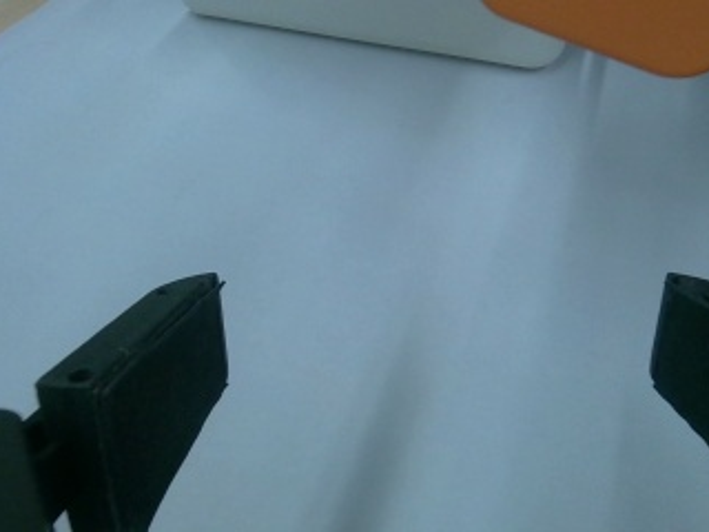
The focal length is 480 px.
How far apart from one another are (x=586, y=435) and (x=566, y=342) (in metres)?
0.04

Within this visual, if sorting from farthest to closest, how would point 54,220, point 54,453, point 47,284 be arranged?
point 54,220 → point 47,284 → point 54,453

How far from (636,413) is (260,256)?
0.557 feet

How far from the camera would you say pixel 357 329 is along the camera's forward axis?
0.662 ft

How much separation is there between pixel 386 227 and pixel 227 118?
125 millimetres

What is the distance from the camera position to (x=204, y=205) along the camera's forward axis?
250mm

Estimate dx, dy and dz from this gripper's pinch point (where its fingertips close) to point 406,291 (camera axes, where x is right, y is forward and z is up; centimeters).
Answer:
(0.6, 9.7, -0.4)

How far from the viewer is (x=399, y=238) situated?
22.6cm

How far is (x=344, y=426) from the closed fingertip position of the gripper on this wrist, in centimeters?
8.8

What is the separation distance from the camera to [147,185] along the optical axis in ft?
0.86

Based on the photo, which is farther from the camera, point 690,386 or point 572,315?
point 572,315

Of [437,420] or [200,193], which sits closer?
[437,420]

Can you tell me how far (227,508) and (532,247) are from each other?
16.3 centimetres

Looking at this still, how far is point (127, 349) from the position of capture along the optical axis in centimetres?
6.8

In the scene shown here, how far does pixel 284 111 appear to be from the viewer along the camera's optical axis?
0.934 feet

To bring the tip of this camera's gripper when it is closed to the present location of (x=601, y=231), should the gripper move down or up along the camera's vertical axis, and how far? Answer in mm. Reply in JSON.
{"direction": "up", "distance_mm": 24}

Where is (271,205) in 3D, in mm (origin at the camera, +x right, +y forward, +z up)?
(-41, 246, 31)

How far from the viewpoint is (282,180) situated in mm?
254

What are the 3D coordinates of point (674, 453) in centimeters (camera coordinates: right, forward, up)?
(11.3, 16.2, -6.6)

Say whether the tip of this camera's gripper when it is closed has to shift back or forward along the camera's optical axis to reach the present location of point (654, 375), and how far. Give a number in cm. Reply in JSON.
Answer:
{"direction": "back", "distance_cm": 2.1}

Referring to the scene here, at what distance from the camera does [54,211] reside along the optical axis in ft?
0.85

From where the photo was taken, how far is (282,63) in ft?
1.02

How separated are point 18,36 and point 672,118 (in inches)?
17.15

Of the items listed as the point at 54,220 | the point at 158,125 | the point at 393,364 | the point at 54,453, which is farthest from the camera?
the point at 158,125

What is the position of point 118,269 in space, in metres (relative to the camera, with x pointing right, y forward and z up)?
(-0.111, 0.233, -0.002)

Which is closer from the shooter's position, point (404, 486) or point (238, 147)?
point (404, 486)
